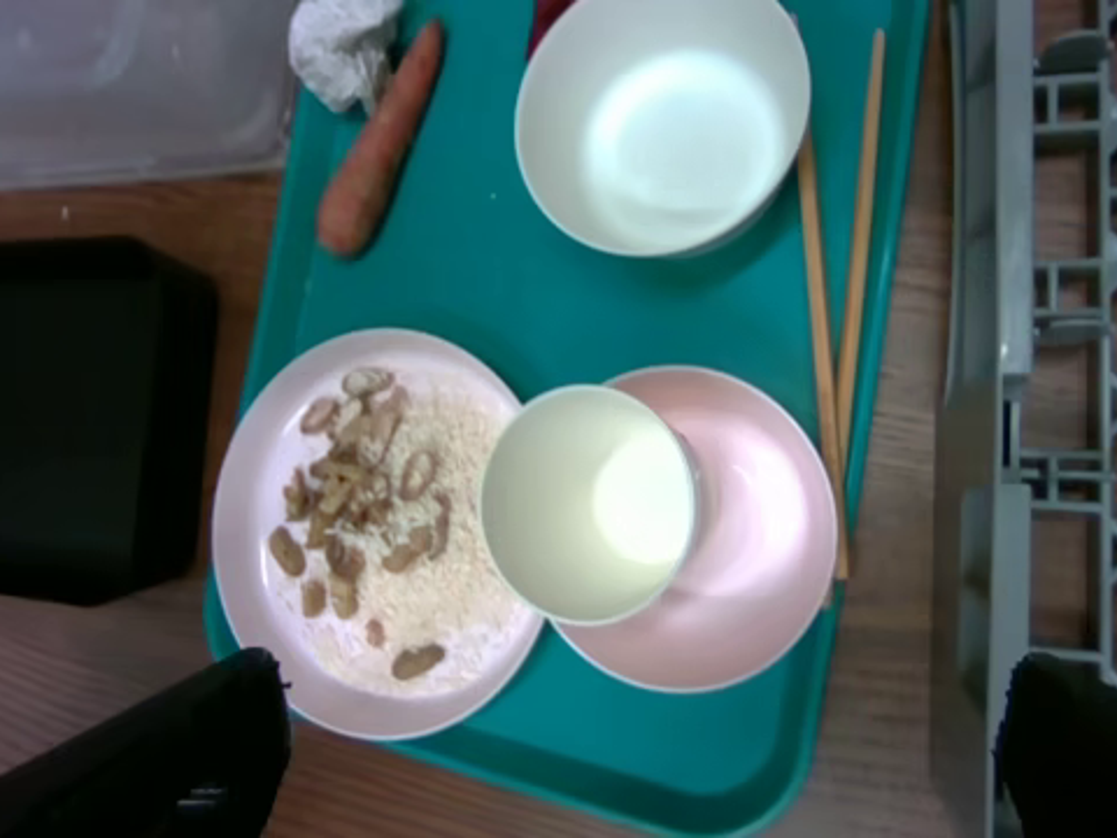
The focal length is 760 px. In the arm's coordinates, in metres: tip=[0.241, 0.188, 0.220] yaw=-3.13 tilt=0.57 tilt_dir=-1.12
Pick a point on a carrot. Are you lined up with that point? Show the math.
Carrot: pixel (357, 196)
Going straight down, the gripper lands at: (785, 544)
Gap right in the picture ≈ -0.200 m
Gap up in the picture ≈ 0.158 m
Picture right, in the arm's axes = (cos(yaw), sin(yaw)) = (cos(-3.13), sin(-3.13)) = (-1.000, -0.012)
Picture up, in the arm's axes = (-sin(yaw), cos(yaw)) = (0.012, -1.000)
Move = gap right · picture right + gap up · picture up = -0.200 · (-1.000, -0.012) + 0.158 · (0.012, -1.000) = (0.202, -0.156) m
New position = tip + move = (0.241, 0.188) + (0.202, -0.156) = (0.443, 0.032) m
Length of the move = √(0.202² + (-0.156)²) = 0.255 m
Lined up (within 0.02 m)? 0.255 ≥ 0.02, so no
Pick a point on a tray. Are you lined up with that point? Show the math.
Tray: pixel (682, 764)
Going straight down, the gripper lands at: (785, 544)
Gap right in the picture ≈ -0.043 m
Gap up in the picture ≈ -0.095 m
Picture right, in the arm's axes = (cos(yaw), sin(yaw)) = (cos(-3.13), sin(-3.13)) = (-1.000, -0.012)
Picture up, in the arm's axes = (-sin(yaw), cos(yaw)) = (0.012, -1.000)
Move = gap right · picture right + gap up · picture up = -0.043 · (-1.000, -0.012) + (-0.095) · (0.012, -1.000) = (0.042, 0.096) m
New position = tip + move = (0.241, 0.188) + (0.042, 0.096) = (0.283, 0.284) m
Length of the move = √(0.042² + 0.096²) = 0.105 m
Lined up (within 0.02 m)? 0.105 ≥ 0.02, so no
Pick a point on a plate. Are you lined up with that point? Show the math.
Plate: pixel (729, 618)
Going straight down, the gripper lands at: (785, 544)
Gap right in the picture ≈ -0.021 m
Gap up in the picture ≈ -0.029 m
Picture right, in the arm's axes = (cos(yaw), sin(yaw)) = (cos(-3.13), sin(-3.13)) = (-1.000, -0.012)
Picture up, in the arm's axes = (-sin(yaw), cos(yaw)) = (0.012, -1.000)
Move = gap right · picture right + gap up · picture up = -0.021 · (-1.000, -0.012) + (-0.029) · (0.012, -1.000) = (0.021, 0.029) m
New position = tip + move = (0.241, 0.188) + (0.021, 0.029) = (0.262, 0.217) m
Length of the move = √(0.021² + 0.029²) = 0.036 m
Lined up (within 0.02 m)? 0.036 ≥ 0.02, so no
